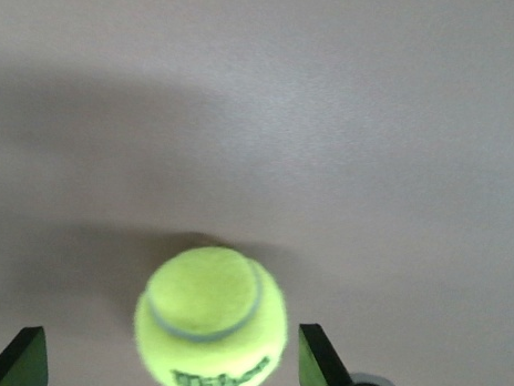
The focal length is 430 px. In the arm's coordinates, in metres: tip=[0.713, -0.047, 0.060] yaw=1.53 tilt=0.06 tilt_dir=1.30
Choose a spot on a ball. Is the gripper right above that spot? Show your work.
Ball: at (212, 313)
Where the gripper would land: (172, 325)
Gap right in the image ~ 0.016 m
Gap up in the image ~ 0.005 m
Image right, in the arm's axes = (cos(yaw), sin(yaw)) = (cos(1.53), sin(1.53)) = (0.041, 0.999)
Image up, in the arm's axes = (-sin(yaw), cos(yaw)) = (-0.999, 0.041)
Move = gap right * image right + gap up * image up = 0.016 * (0.041, 0.999) + 0.005 * (-0.999, 0.041) = (-0.004, 0.016) m
New position = tip + move = (0.713, -0.047) + (-0.004, 0.016) = (0.709, -0.031) m
Length of the move = sqrt((-0.004)**2 + 0.016**2) = 0.016 m
Lined up (within 0.02 m)? 0.016 < 0.02, so yes
